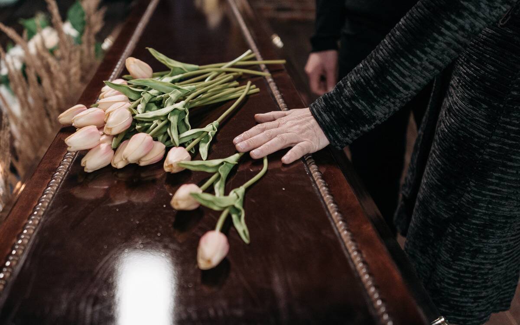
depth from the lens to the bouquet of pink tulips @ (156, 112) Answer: 38.9in
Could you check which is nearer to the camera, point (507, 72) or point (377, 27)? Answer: point (507, 72)
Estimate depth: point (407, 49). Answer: 36.4in
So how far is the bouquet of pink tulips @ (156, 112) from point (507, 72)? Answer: 21.9in
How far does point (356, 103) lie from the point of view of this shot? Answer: 38.3in
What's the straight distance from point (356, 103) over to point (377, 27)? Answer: 19.8in
